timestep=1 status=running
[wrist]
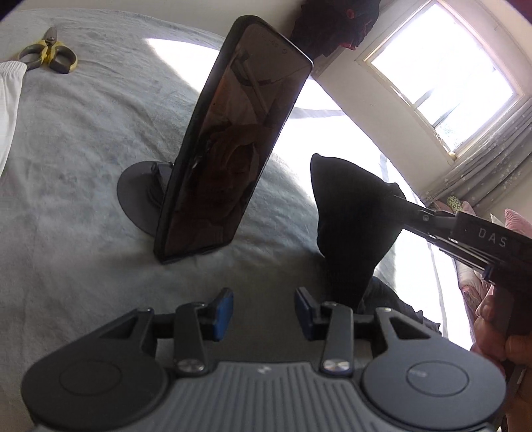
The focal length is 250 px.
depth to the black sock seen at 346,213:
9 in
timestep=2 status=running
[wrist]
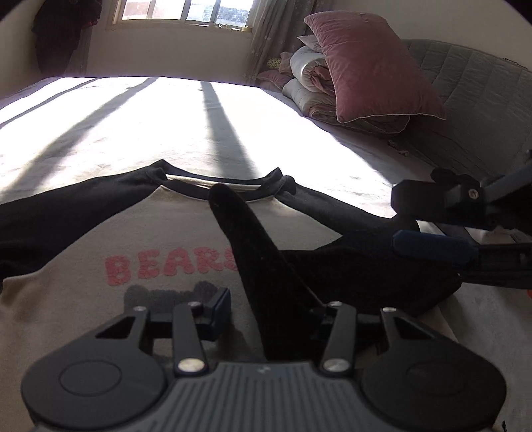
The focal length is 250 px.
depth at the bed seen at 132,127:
15 in
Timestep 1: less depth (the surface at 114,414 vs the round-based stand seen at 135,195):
the surface at 114,414
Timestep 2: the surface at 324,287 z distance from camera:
7 in
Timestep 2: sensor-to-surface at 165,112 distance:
20 in
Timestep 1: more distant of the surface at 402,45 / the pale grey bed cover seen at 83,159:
the surface at 402,45
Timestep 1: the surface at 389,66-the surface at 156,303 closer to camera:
the surface at 156,303
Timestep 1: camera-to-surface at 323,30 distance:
59 in
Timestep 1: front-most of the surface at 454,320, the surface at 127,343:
the surface at 127,343
